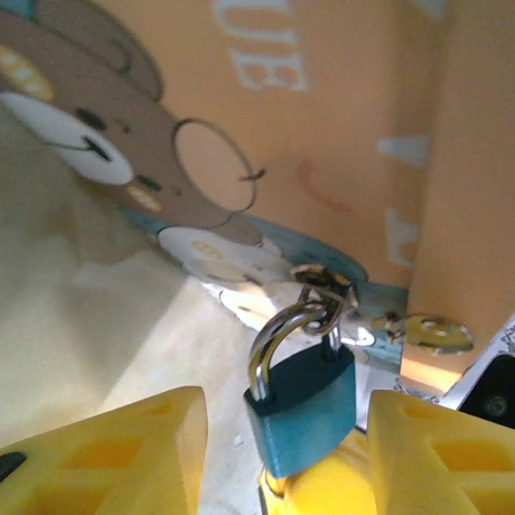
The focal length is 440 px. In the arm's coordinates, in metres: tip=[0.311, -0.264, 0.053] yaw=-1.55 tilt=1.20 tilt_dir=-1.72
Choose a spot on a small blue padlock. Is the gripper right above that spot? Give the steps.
Small blue padlock: at (301, 410)
Going straight down, the gripper lands at: (137, 358)
Offset right in the picture ~ -0.005 m (measured in the arm's xy plane; from this camera angle, the point appears right of the landing spot)
Offset up in the picture ~ 0.009 m (measured in the arm's xy plane; from this camera angle, the point appears below the landing spot)
Picture right, in the arm's axes = (cos(yaw), sin(yaw)) = (cos(-1.55), sin(-1.55)) = (0.021, -1.000)
Picture up, in the arm's axes = (-sin(yaw), cos(yaw)) = (1.000, 0.021)
Move = offset right * picture right + offset up * picture up = -0.005 * (0.021, -1.000) + 0.009 * (1.000, 0.021) = (0.009, 0.005) m
New position = tip + move = (0.311, -0.264) + (0.009, 0.005) = (0.320, -0.259) m
Length of the move = sqrt(0.009**2 + 0.005**2) = 0.010 m
Lined up (within 0.02 m)? 0.010 < 0.02, so yes
